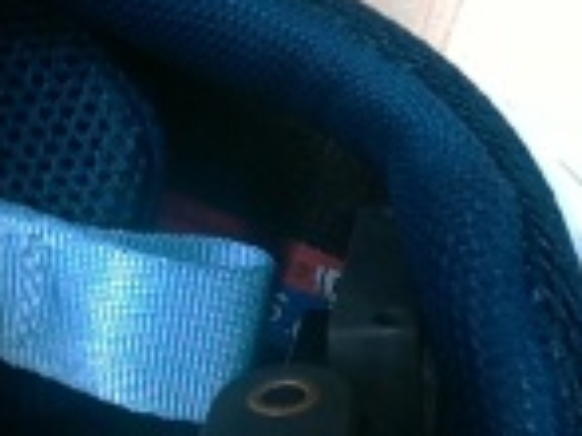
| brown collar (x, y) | No brown collar in view. |
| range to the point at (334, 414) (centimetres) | 7.4 |
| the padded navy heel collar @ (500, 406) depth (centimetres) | 7.0 |
